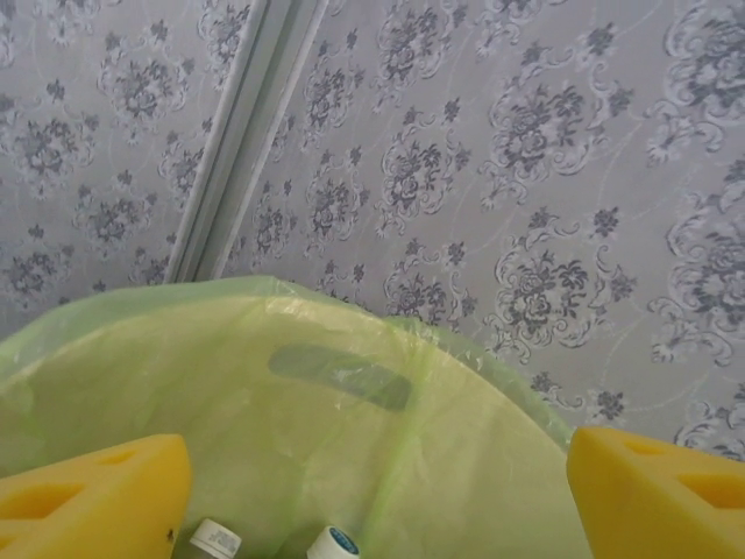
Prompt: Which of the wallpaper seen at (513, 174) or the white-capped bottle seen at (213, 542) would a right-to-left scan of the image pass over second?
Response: the white-capped bottle

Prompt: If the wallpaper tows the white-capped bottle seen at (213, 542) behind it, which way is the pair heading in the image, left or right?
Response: right

